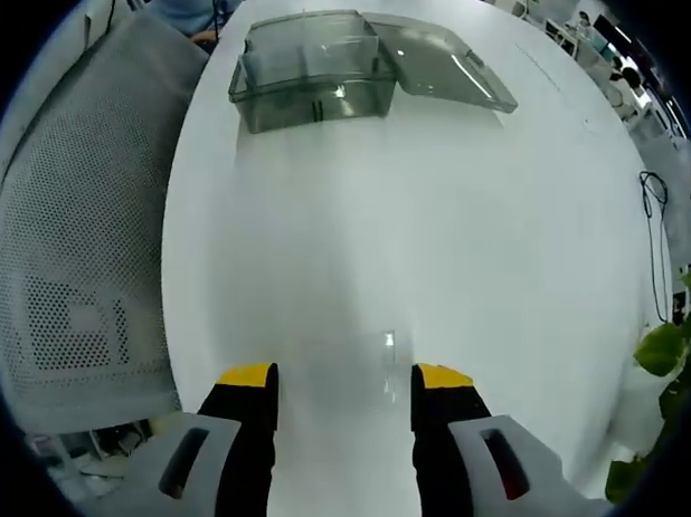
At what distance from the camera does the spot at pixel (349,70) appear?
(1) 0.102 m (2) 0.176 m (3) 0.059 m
2
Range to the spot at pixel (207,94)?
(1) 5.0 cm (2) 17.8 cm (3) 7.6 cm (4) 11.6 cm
2
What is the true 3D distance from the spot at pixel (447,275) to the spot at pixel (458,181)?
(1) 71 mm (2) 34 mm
1
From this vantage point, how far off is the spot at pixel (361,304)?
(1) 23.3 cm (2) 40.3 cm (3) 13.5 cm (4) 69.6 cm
3
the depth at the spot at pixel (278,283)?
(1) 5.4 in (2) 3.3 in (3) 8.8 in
1
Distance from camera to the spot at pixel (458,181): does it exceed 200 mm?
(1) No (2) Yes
1
